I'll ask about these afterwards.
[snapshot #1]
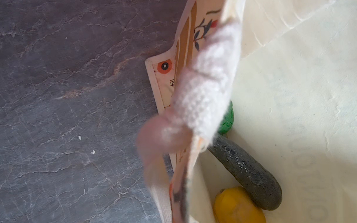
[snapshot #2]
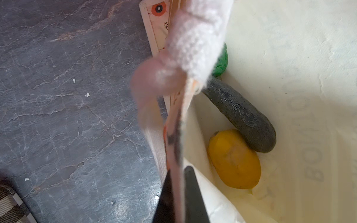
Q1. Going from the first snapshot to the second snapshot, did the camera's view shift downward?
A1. yes

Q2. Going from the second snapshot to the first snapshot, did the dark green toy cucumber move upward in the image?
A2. no

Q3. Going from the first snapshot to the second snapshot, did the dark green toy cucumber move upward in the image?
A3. yes

